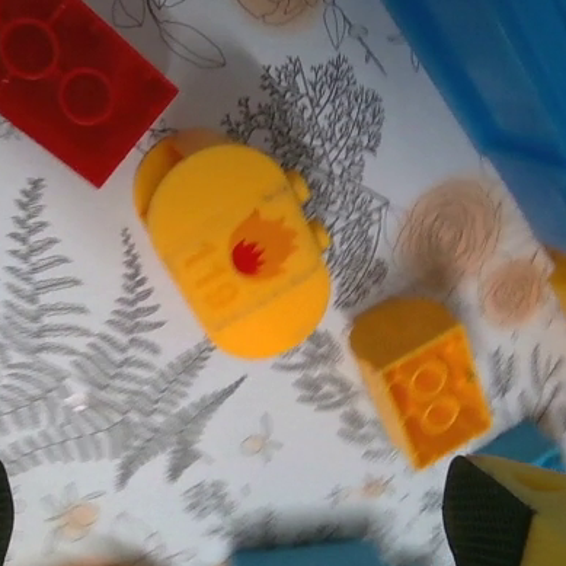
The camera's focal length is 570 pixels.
Input: does moving the blue container seen at x=541, y=28 to the yellow-orange lego seen at x=409, y=345 mean bringing it closer to the camera or farther from the camera?
Output: farther
Input: Should the robot move its gripper left or right to get away from the yellow-orange lego seen at x=409, y=345?
Output: left
Input: To decrease the distance from the blue container seen at x=541, y=28, which vertical direction in the image should the gripper take?
Output: up
Input: Is the gripper located right or left of the blue container seen at x=541, y=28 in the camera view?
Output: left
Input: To drag the blue container seen at x=541, y=28 across to the yellow-orange lego seen at x=409, y=345, does it go up or down in the image?
Output: down
